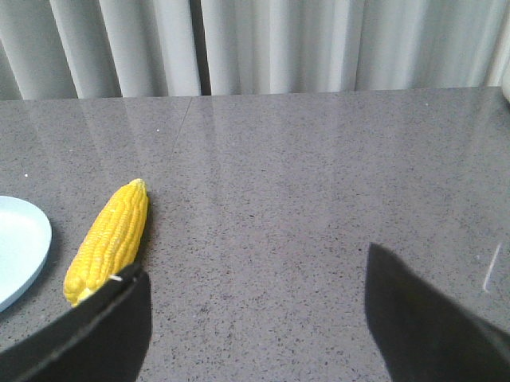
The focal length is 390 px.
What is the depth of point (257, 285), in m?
0.372
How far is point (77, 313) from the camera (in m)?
0.085
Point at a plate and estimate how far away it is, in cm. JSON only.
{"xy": [25, 228], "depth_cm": 44.0}
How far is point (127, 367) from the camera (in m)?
0.097
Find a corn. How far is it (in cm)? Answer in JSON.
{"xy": [108, 248], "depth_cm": 35.5}
